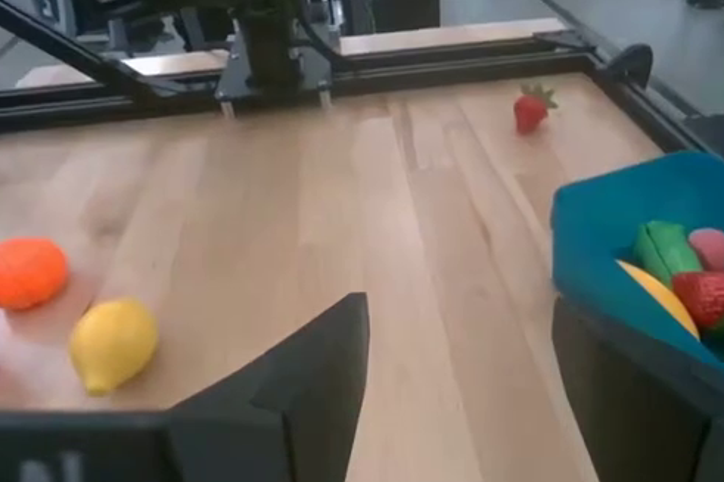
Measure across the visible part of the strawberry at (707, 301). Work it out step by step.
Real size ≈ 3.1 cm
Endpoints: (707, 271), (707, 327)
Size in the image = 327 - 271 = 56 px
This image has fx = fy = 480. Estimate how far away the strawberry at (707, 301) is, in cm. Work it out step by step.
Depth = focal length * real size / size in the image = 480 * 3.1 / 56 = 26.6 cm
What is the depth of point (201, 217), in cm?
40.0
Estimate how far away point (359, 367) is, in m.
0.09
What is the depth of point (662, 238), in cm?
31.3
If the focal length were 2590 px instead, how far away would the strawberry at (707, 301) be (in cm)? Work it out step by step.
Depth = focal length * real size / size in the image = 2590 * 3.1 / 56 = 143.4 cm
